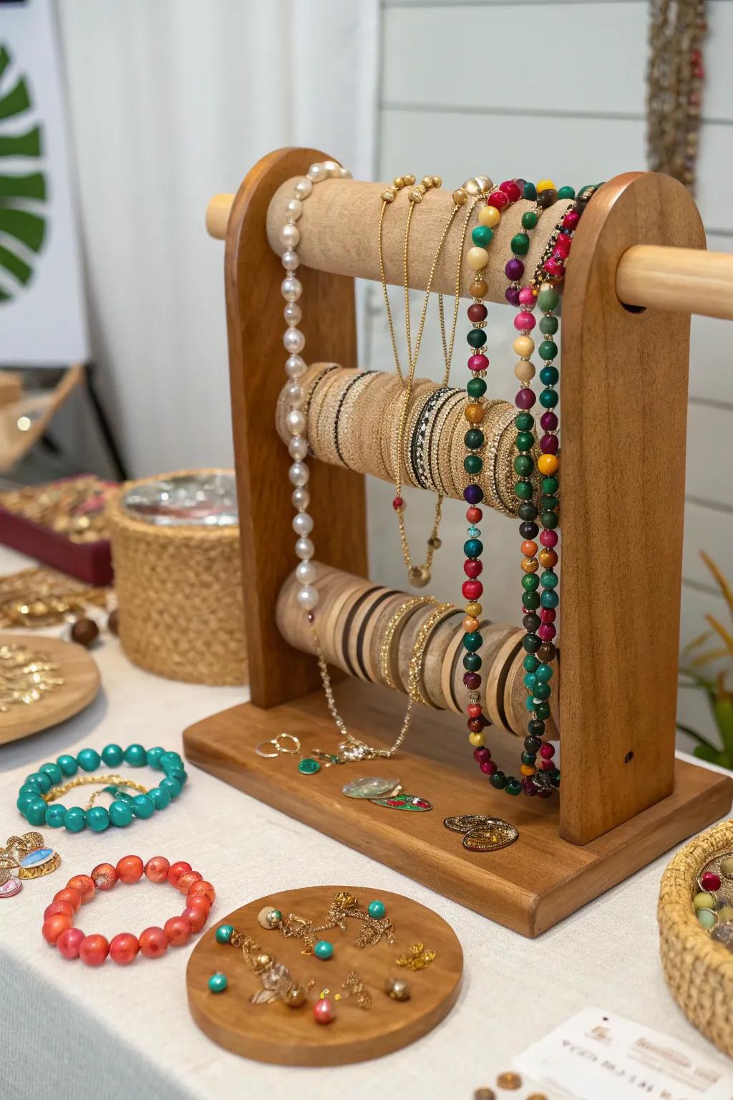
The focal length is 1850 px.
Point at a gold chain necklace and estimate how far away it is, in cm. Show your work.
Location: (447, 354)
Edges: (414, 585), (427, 176)
Span in the image = √((427 − 414)² + (585 − 176)²) = 409 px
Physical span ≈ 20.6 cm
Depth = focal length × physical span / span in the image = 1850 × 20.6 / 409 = 93.2 cm
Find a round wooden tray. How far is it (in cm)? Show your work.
Location: (351, 1020)
Edges: (188, 1000), (461, 967)
Span in the image = √((461 − 188)² + (1000 − 967)²) = 275 px
Physical span ≈ 11.3 cm
Depth = focal length × physical span / span in the image = 1850 × 11.3 / 275 = 76.0 cm
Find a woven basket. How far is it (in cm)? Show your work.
Location: (178, 595)
Edges: (134, 483), (213, 683)
Span in the image = √((213 − 134)² + (683 − 483)²) = 215 px
Physical span ≈ 12.2 cm
Depth = focal length × physical span / span in the image = 1850 × 12.2 / 215 = 105.0 cm
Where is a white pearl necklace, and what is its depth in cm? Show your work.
Location: (295, 375)
Edges: (299, 606), (312, 164)
Span in the image = √((312 − 299)² + (606 − 164)²) = 442 px
Physical span ≈ 22.1 cm
Depth = focal length × physical span / span in the image = 1850 × 22.1 / 442 = 92.5 cm
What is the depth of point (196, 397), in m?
1.363
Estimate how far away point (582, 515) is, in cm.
79.6
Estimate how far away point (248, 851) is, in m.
0.876
